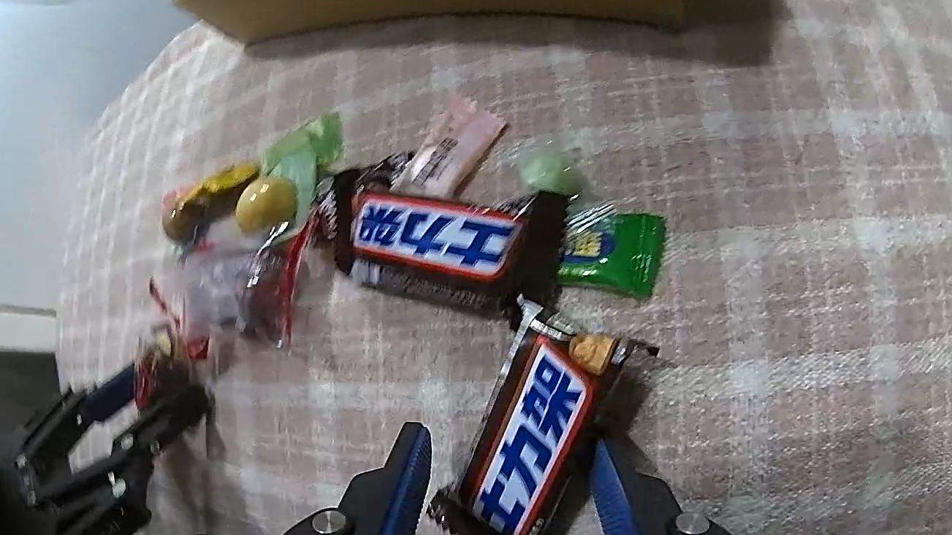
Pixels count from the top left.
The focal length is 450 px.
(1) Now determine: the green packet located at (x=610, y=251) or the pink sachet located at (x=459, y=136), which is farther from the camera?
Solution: The pink sachet.
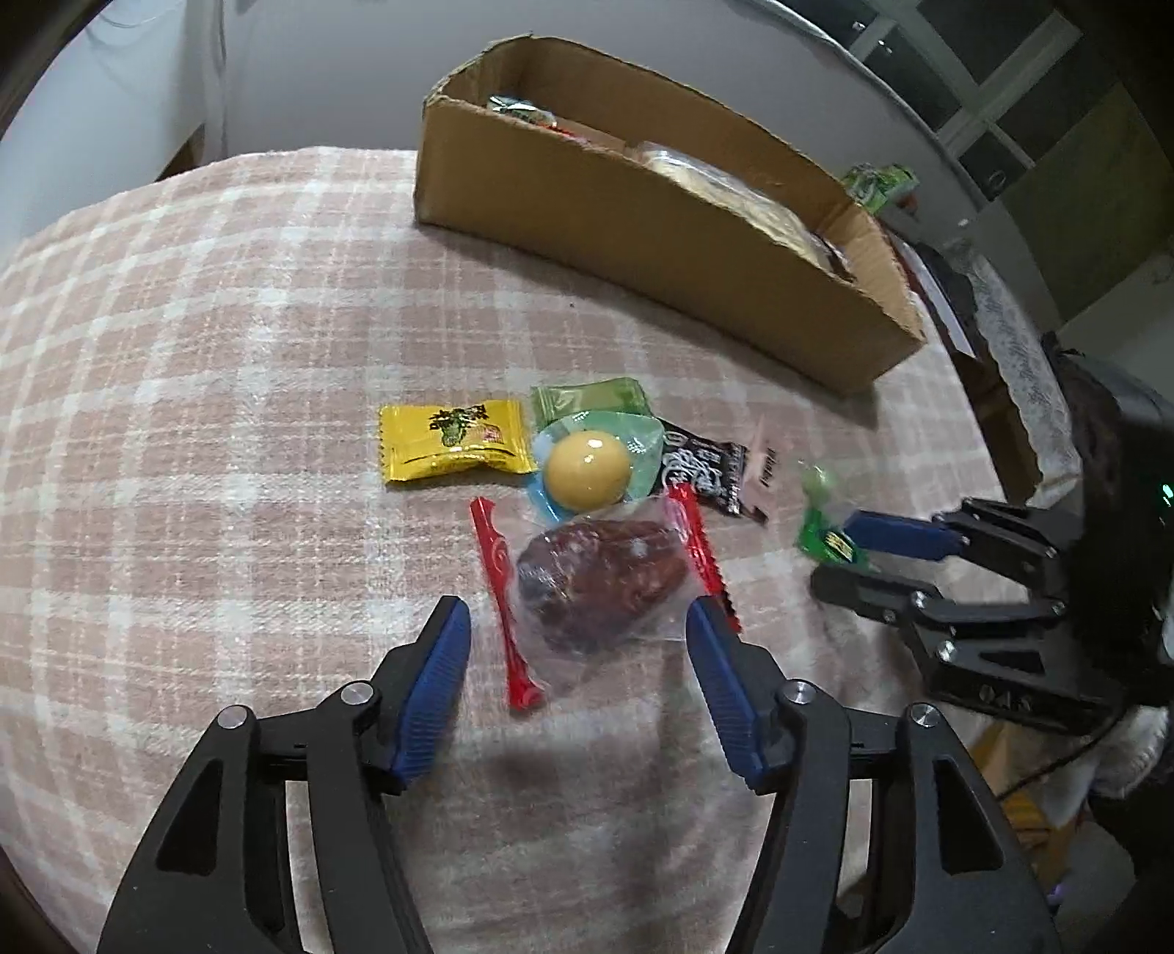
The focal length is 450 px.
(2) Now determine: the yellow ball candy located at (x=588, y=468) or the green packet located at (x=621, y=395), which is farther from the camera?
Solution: The green packet.
